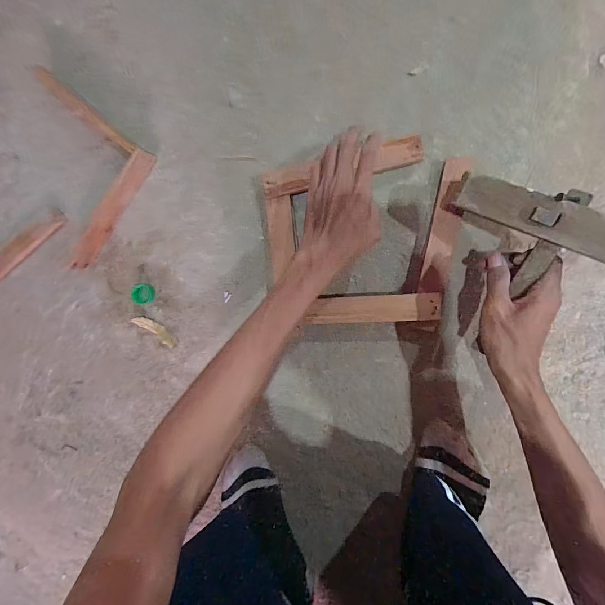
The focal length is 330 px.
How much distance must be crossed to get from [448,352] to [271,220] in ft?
0.997

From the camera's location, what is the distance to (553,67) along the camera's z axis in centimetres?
41.5

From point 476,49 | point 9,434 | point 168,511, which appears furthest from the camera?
point 9,434

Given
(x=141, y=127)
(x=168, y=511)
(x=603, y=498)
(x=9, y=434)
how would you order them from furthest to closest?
(x=9, y=434) → (x=141, y=127) → (x=603, y=498) → (x=168, y=511)

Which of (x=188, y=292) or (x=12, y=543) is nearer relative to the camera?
(x=188, y=292)

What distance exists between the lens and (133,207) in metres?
0.486

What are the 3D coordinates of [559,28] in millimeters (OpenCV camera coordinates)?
(321, -342, 411)

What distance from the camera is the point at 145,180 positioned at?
48.5 cm

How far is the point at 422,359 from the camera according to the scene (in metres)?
0.458

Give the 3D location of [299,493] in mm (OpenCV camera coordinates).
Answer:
(-5, 285, 491)

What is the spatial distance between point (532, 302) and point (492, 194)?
11.6 cm

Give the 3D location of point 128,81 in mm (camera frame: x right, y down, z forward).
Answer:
(-258, -327, 487)

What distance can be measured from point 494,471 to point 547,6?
60.1cm

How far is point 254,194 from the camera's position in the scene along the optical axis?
47.9cm

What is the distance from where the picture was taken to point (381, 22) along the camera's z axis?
0.425 metres

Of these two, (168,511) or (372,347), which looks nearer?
(168,511)

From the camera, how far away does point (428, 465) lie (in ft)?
1.444

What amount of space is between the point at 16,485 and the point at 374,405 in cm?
64.0

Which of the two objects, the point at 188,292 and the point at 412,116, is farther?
the point at 188,292

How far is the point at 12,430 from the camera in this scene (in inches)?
23.15

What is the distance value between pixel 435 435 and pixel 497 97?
443 millimetres

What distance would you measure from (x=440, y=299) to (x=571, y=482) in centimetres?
21.8

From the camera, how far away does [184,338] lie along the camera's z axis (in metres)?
0.523
